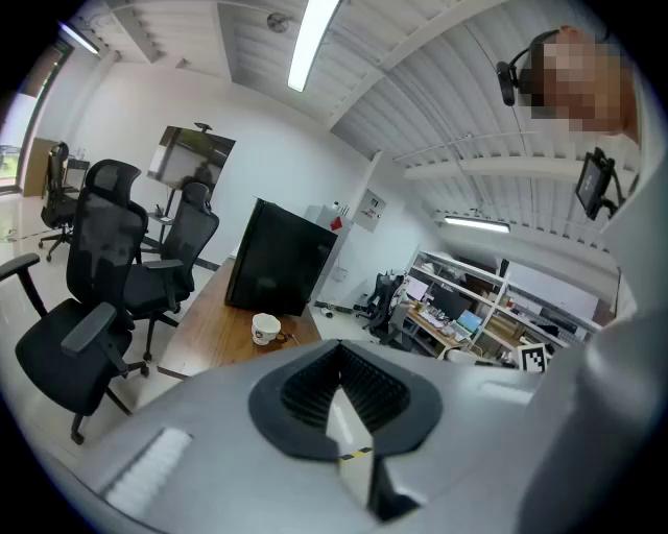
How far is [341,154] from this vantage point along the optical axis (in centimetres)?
219.7

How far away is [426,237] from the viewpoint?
11.266 feet

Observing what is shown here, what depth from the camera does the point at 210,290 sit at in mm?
627

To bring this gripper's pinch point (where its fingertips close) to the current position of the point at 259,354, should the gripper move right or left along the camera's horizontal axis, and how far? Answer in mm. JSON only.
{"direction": "left", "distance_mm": 275}

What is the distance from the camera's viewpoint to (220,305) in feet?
1.917

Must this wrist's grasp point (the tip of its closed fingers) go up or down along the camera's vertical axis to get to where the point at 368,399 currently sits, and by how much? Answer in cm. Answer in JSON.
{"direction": "down", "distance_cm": 2.8}

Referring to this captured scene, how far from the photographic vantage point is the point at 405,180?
2623 mm

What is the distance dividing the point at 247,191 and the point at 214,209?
51.9 cm

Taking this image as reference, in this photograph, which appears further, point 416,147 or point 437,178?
point 437,178

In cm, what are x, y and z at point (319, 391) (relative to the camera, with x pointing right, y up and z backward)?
(-1.1, -8.1, -8.4)

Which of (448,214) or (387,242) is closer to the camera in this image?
(387,242)

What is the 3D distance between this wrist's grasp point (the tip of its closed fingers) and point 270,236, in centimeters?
57.9

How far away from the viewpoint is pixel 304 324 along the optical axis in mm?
774

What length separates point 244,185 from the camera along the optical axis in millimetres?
1812

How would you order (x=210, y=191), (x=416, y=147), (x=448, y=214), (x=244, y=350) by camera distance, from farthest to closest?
(x=448, y=214)
(x=416, y=147)
(x=210, y=191)
(x=244, y=350)

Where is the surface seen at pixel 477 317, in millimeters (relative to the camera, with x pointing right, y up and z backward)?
(1848, -698, -1598)

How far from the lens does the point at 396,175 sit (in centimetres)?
250.2

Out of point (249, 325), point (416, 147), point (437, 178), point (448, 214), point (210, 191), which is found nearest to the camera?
point (249, 325)

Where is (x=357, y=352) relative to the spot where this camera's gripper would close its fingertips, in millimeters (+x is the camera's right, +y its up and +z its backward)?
(5, -1, 20)

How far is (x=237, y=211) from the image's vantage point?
1879 millimetres

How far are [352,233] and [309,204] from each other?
79.2 centimetres

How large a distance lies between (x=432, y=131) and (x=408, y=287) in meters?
2.655

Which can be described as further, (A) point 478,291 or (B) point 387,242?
(A) point 478,291

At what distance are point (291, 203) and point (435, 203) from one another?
120.84 inches

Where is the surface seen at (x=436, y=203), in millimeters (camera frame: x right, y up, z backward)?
(2251, 1367, -3063)

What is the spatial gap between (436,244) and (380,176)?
2.519 meters

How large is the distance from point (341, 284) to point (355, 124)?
8.404 feet
